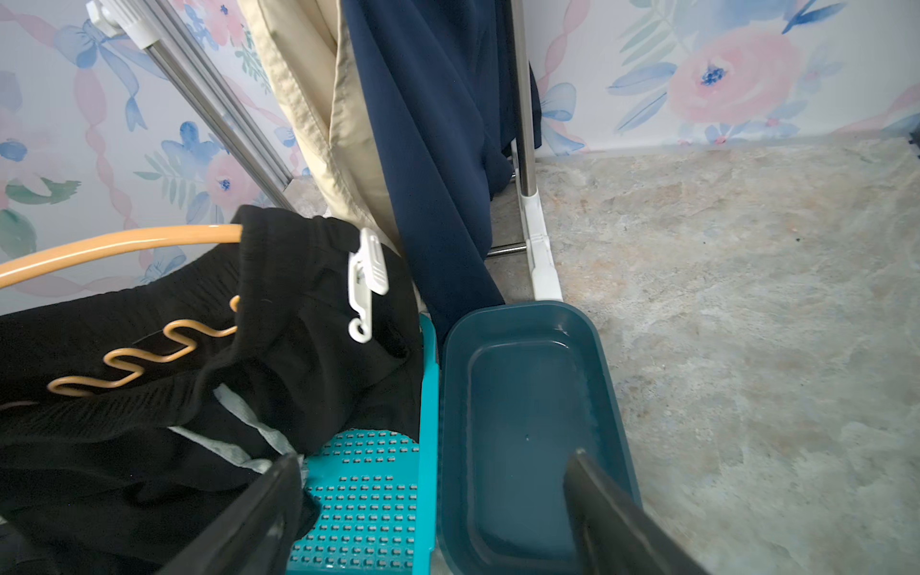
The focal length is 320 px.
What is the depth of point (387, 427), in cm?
36.6
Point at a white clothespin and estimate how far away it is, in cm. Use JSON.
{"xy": [365, 279], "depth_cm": 20.3}
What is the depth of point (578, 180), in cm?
54.8
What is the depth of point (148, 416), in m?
0.236
